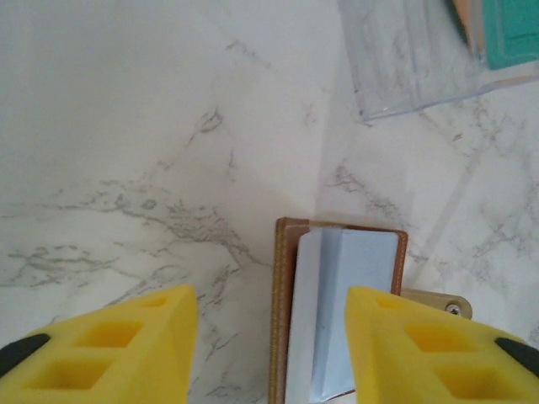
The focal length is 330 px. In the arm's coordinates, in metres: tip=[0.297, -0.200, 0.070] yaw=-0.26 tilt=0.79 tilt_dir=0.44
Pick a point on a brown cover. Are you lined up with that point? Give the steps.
Brown cover: pixel (290, 229)
Going straight down, the gripper lands at: (189, 263)
Offset right in the image: about 0.051 m
Offset up in the image: about 0.013 m
Image right, in the arm's axes = (cos(yaw), sin(yaw)) = (cos(-0.26), sin(-0.26)) = (0.966, -0.257)
Image up, in the arm's axes = (-sin(yaw), cos(yaw)) = (0.257, 0.966)
Move = offset right * image right + offset up * image up = 0.051 * (0.966, -0.257) + 0.013 * (0.257, 0.966) = (0.053, -0.001) m
Goal = tip + move = (0.297, -0.200) + (0.053, -0.001) = (0.350, -0.201) m
Length of the move = sqrt(0.053^2 + (-0.001)^2) = 0.053 m
Lined up (within 0.02 m)? 0.053 >= 0.02, so no
